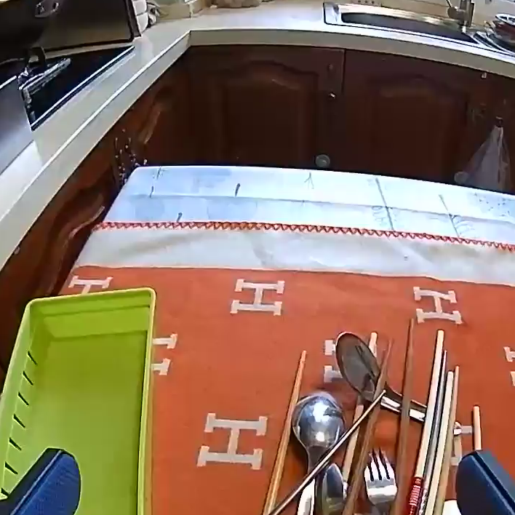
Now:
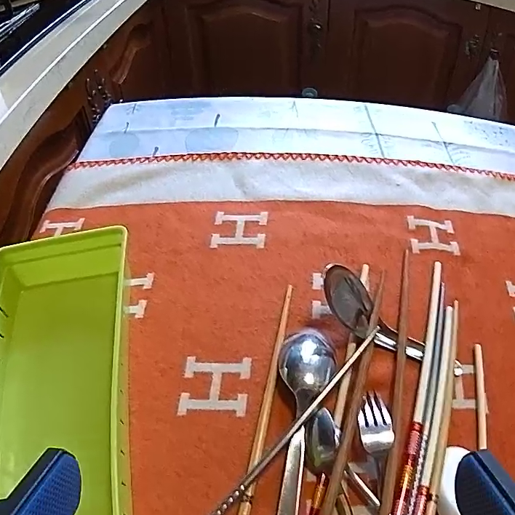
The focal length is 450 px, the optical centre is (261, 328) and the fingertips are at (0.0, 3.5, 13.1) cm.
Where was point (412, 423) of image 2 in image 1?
[413, 478]
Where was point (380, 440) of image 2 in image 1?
[384, 493]
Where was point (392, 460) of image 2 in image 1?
[394, 512]
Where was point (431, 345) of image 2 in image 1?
[433, 407]
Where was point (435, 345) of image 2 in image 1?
[436, 407]
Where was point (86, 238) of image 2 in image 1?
[115, 297]
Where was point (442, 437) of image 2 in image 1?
[441, 491]
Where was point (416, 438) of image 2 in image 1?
[417, 491]
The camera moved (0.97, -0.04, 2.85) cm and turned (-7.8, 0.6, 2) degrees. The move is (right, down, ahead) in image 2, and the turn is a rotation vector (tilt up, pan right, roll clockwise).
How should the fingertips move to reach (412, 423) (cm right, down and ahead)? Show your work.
Same point in image 1: (413, 478)
Lens distortion: too large to triangulate
Depth ≈ 27.9 cm
Right of the camera ≈ 9.9 cm
Down from the camera ≈ 6.2 cm
Offset = (right, down, depth) - fingertips = (9.9, 6.2, 27.9) - (0.0, 3.5, 13.1) = (9.9, 2.7, 14.8) cm
Between the fingers? no
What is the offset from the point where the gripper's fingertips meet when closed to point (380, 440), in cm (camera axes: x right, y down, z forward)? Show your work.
Same point in image 1: (384, 493)
Lens distortion: too large to triangulate
Depth ≈ 26.6 cm
Right of the camera ≈ 7.3 cm
Down from the camera ≈ 6.9 cm
Offset = (right, down, depth) - fingertips = (7.3, 6.9, 26.6) - (0.0, 3.5, 13.1) = (7.3, 3.4, 13.5) cm
Between the fingers? no
